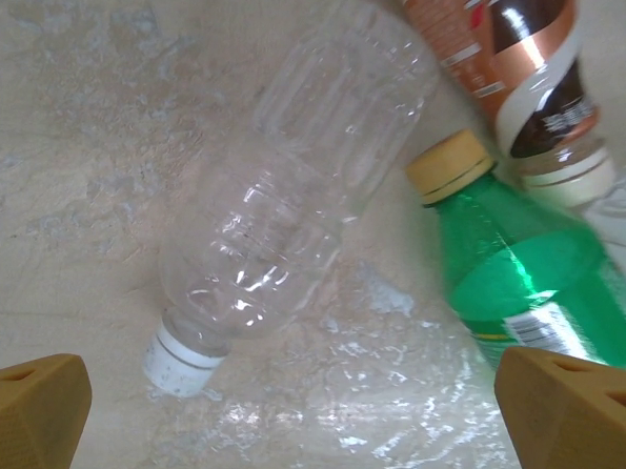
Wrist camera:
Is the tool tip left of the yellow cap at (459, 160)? yes
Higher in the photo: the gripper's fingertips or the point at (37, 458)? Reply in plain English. The gripper's fingertips are higher in the photo.
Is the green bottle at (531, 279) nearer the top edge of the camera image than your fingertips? Yes.
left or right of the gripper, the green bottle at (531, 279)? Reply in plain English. Measured against the claw, the green bottle at (531, 279) lies right.
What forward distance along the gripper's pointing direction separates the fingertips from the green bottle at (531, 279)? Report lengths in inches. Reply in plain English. The gripper's remaining advance to be level with the green bottle at (531, 279) is 1.9 inches.
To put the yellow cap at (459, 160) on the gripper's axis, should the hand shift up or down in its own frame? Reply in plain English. For pointing at the yellow cap at (459, 160), the required vertical shift in the tool frame is up.
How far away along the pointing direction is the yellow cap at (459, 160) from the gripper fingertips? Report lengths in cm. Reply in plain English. Along where the gripper points, the separation between its tips and the yellow cap at (459, 160) is 7.7 centimeters.
